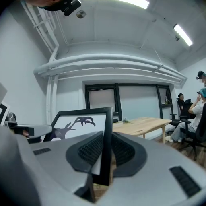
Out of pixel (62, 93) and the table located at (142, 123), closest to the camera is the table located at (142, 123).
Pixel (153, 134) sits 148 centimeters from the camera.
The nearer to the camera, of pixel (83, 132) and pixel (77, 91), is pixel (83, 132).
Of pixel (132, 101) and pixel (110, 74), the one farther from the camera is pixel (132, 101).
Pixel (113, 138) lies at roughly 10 centimeters from the camera.
